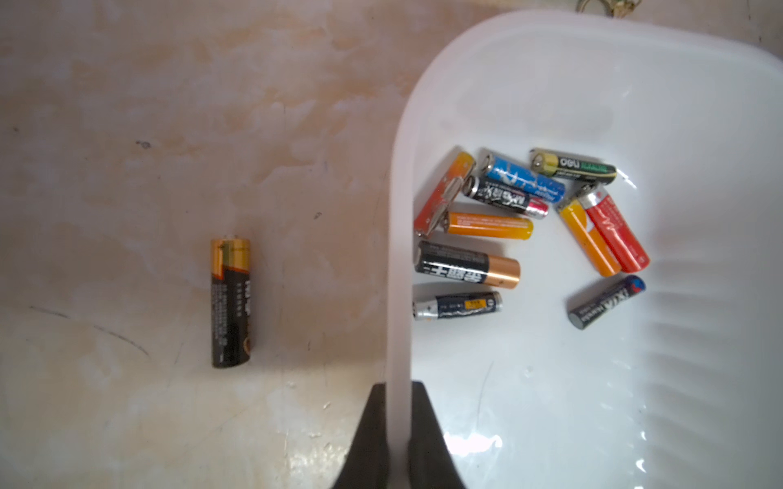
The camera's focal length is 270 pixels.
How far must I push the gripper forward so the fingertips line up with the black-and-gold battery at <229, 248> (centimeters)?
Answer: 4cm.
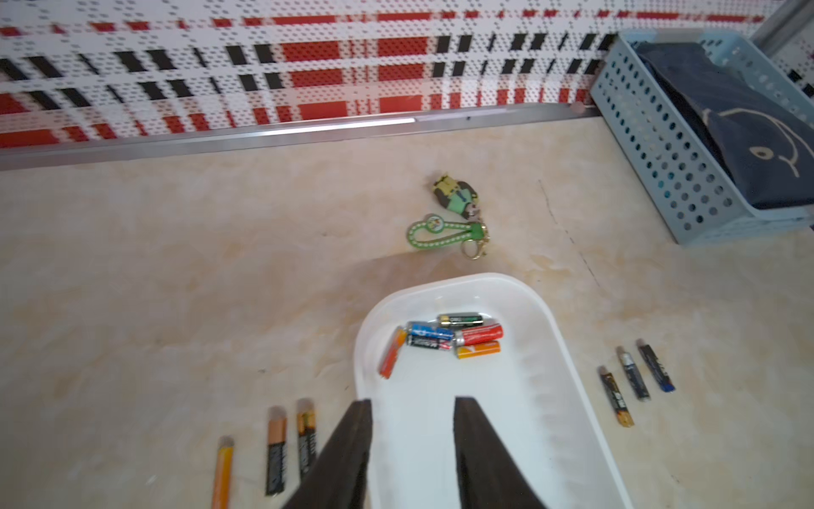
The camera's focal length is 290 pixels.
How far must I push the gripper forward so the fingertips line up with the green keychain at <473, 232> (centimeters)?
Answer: 25cm.
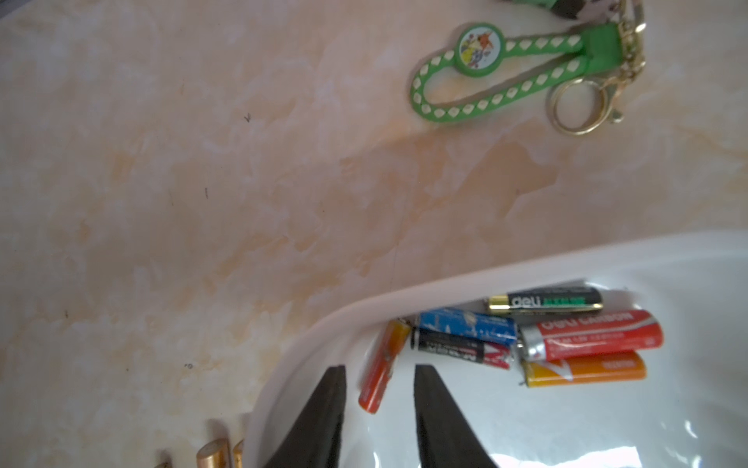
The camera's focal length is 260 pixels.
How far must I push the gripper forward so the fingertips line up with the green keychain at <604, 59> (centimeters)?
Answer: 7cm.
